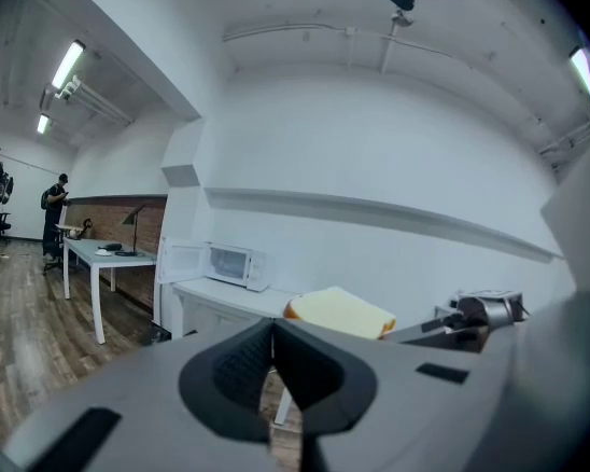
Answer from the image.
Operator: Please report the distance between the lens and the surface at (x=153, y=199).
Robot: 1.52 m
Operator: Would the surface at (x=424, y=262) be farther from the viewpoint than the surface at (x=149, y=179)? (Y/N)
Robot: N
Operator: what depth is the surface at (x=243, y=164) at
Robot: 1.25 m
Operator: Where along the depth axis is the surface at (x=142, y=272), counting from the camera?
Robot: 1.43 m
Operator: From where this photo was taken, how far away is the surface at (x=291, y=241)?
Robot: 1.31 m
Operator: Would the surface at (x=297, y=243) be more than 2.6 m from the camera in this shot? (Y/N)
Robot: N
